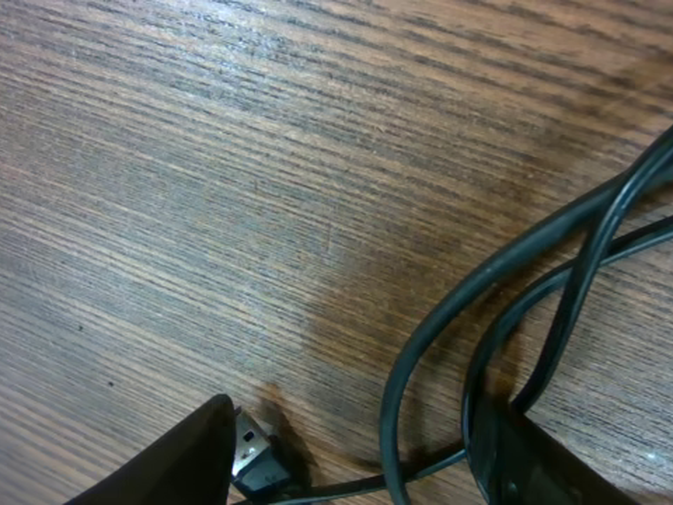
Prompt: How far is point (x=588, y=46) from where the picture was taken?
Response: 71 mm

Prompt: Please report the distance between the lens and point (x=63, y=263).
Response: 128 mm

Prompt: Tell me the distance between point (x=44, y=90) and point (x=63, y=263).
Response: 45 mm

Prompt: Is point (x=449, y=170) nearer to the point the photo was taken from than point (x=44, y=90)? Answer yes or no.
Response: yes

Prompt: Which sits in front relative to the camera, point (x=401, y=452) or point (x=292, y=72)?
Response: point (x=292, y=72)

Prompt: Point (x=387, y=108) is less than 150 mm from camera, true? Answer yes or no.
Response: yes

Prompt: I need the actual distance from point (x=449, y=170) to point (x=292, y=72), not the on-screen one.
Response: 36 mm

